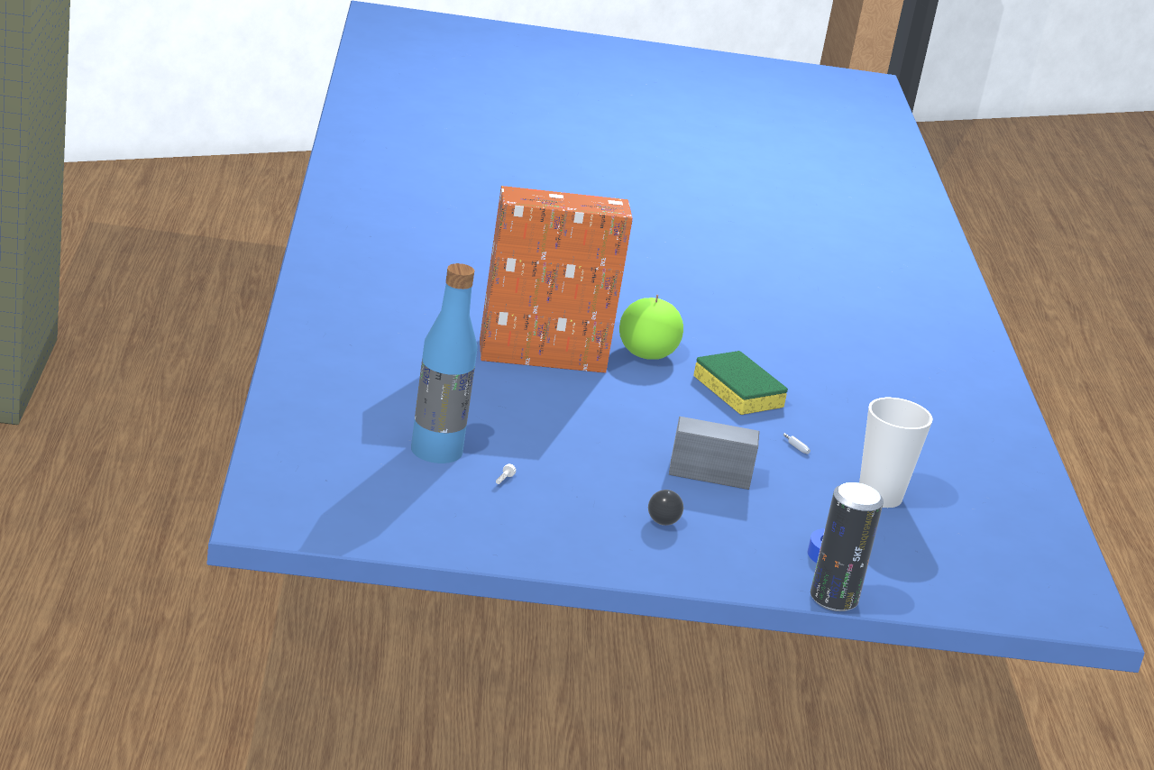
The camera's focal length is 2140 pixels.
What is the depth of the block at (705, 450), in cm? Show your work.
Real size ≈ 9.5 cm
Edge pixels: (674, 445), (755, 460)
Size in pixels = √((755 - 674)² + (460 - 445)²) = 82 px
Distance = focal length × real size / size in pixels = 2140 × 9.5 / 82 = 247.9 cm
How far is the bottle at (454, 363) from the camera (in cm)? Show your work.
Real size ≈ 5.8 cm
Edge pixels: (422, 359), (474, 366)
Size in pixels = √((474 - 422)² + (366 - 359)²) = 52 px
Distance = focal length × real size / size in pixels = 2140 × 5.8 / 52 = 238.7 cm
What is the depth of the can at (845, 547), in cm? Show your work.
Real size ≈ 14.1 cm
Edge pixels: (831, 610), (861, 484)
Size in pixels = √((861 - 831)² + (610 - 484)²) = 130 px
Distance = focal length × real size / size in pixels = 2140 × 14.1 / 130 = 232.1 cm
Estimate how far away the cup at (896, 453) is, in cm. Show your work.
Real size ≈ 6.3 cm
Edge pixels: (864, 442), (916, 461)
Size in pixels = √((916 - 864)² + (461 - 442)²) = 55 px
Distance = focal length × real size / size in pixels = 2140 × 6.3 / 55 = 245.1 cm
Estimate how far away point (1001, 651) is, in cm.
229.9
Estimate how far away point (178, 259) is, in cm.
434.1
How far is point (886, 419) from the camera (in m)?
2.505
